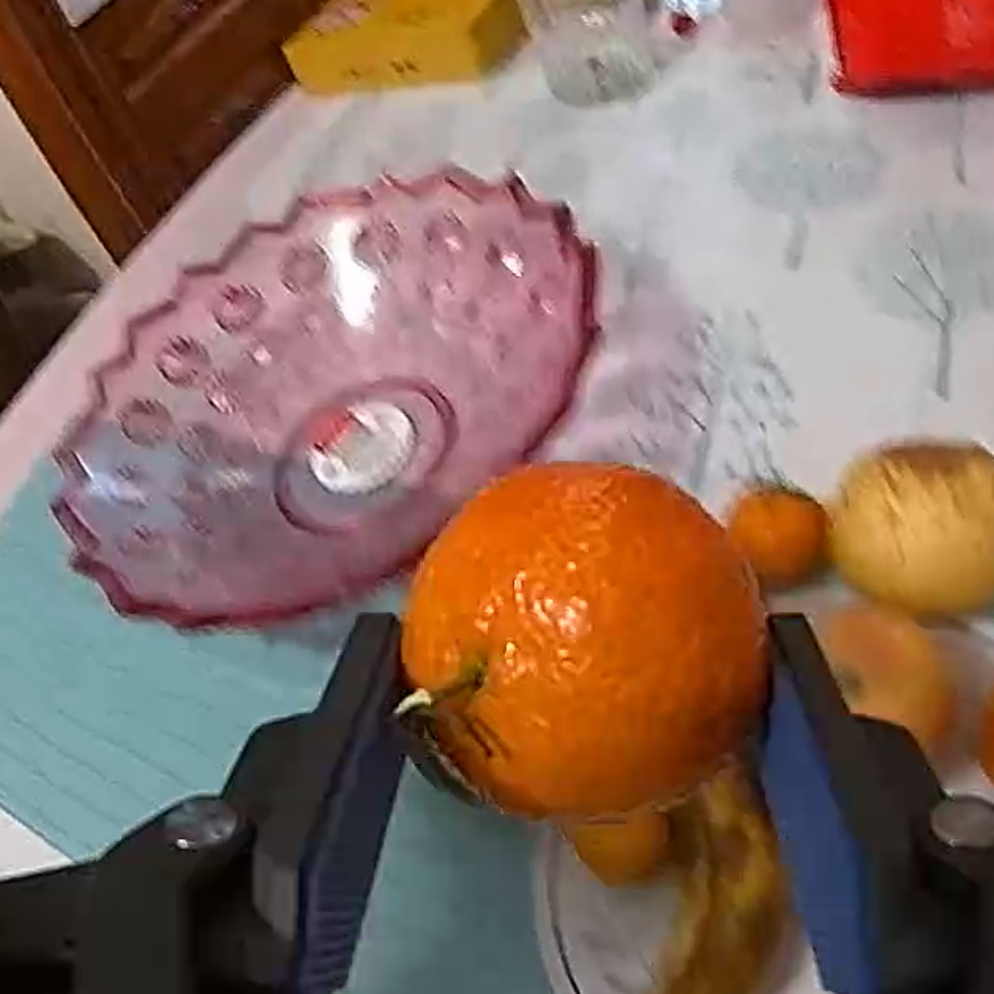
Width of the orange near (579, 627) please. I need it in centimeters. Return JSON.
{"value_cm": 3.8}

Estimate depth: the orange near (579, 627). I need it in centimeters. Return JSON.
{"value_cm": 9.0}

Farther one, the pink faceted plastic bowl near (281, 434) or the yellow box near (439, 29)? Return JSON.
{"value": "yellow box"}

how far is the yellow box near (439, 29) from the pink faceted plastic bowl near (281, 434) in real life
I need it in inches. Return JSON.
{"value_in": 14.0}

